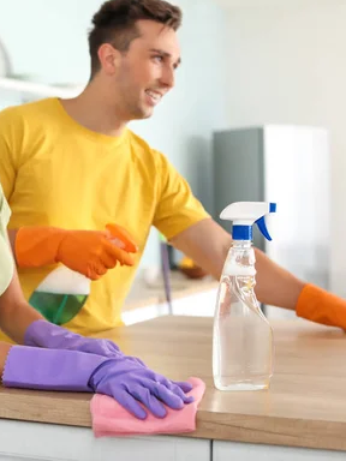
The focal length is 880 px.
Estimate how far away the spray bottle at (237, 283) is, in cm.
129.4
